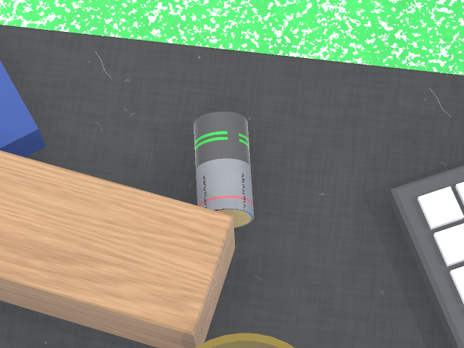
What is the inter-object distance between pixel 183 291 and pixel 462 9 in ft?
3.124

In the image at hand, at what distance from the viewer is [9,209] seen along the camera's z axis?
49.3cm

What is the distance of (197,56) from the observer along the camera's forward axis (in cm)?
57.1

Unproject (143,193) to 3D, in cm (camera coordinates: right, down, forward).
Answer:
(-3.9, 0.9, 49.4)

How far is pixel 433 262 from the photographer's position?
0.509m

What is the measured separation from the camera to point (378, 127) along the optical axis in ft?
1.812

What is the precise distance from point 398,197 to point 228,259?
0.085 m

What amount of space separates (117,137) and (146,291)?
10.5 centimetres

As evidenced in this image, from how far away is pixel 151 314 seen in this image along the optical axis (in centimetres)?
47.2

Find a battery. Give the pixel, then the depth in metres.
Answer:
(224, 165), 0.517 metres

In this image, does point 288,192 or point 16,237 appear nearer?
point 16,237

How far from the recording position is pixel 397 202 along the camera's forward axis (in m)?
0.523

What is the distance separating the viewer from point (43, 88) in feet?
1.855

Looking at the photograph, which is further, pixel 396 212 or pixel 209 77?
pixel 209 77

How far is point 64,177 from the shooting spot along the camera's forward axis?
498mm

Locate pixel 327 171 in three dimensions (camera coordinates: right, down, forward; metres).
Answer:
(0.046, -0.001, 0.544)

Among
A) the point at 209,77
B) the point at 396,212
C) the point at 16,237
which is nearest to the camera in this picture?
the point at 16,237

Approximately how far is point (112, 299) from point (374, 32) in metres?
0.916
